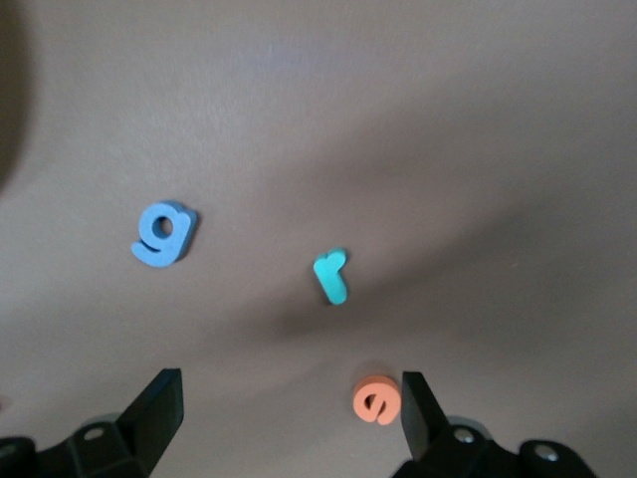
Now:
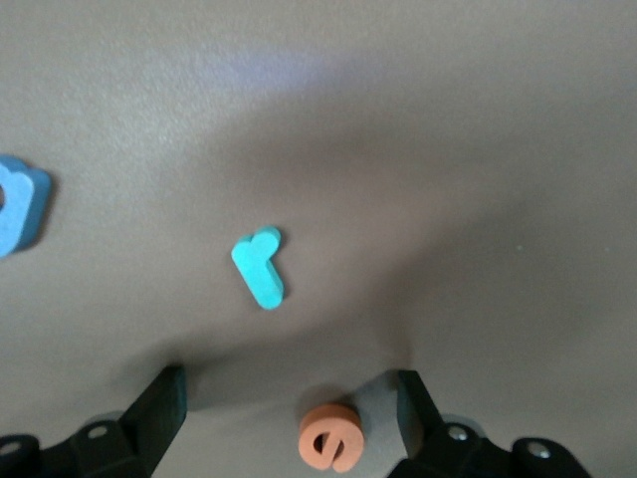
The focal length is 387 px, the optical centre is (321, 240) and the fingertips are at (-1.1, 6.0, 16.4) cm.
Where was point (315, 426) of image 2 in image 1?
[366, 389]
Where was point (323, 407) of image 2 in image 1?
[372, 376]
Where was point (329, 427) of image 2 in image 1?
[376, 390]
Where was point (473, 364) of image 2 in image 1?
[481, 348]
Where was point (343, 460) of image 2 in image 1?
[385, 416]
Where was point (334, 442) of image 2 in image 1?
[379, 402]
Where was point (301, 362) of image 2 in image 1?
[357, 342]
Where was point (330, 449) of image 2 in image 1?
[376, 407]
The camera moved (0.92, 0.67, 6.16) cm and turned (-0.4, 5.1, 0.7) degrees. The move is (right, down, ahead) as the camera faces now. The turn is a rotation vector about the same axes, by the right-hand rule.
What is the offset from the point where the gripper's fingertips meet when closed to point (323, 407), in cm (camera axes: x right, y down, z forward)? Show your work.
Match in image 1: (372, 376)
Lens distortion: small
Without the rotation = (372, 376) rotated by (0.4, -5.1, -0.7) degrees = (339, 371)
Parallax in y = 371 − 407 = -36 px
Pixels from centre = 371 − 240 = 131 px
Depth = (focal length × move down − pixels from centre × move ahead) ÷ parallax = (387 × 0.67 − 131 × 6.16) ÷ (-36) = (259.29 − 806.96) ÷ (-36) = -547.67 ÷ (-36) = 15.2 cm
Right of the camera = (x − centre x) × depth ÷ focal length = (323 − 321) × 15.2 ÷ 387 = 0.1 cm
Down from the camera = (y − centre y) × depth ÷ focal length = (407 − 240) × 15.2 ÷ 387 = 6.6 cm
Offset = (right, down, depth) − fingertips = (0.1, 6.6, 15.2) − (-1.1, 6.0, 16.4) = (1.2, 0.6, -1.2) cm
Would the fingertips close on that exact spot? yes
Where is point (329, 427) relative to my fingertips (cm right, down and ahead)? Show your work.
Match in image 1: (376, 390)
Lens distortion: small
Without the rotation = (376, 390) rotated by (0.4, -5.1, -0.7) degrees = (343, 385)
Parallax in y = 385 − 427 = -42 px
Pixels from centre = 385 − 240 = 145 px
Depth = (focal length × move down − pixels from centre × move ahead) ÷ parallax = (387 × 0.67 − 145 × 6.16) ÷ (-42) = (259.29 − 893.2) ÷ (-42) = -633.91 ÷ (-42) = 15.1 cm
Right of the camera = (x − centre x) × depth ÷ focal length = (329 − 321) × 15.1 ÷ 387 = 0.3 cm
Down from the camera = (y − centre y) × depth ÷ focal length = (427 − 240) × 15.1 ÷ 387 = 7.3 cm
Offset = (right, down, depth) − fingertips = (0.3, 7.3, 15.1) − (-1.1, 6.0, 16.4) = (1.4, 1.3, -1.3) cm
Would the fingertips close on that exact spot? maybe
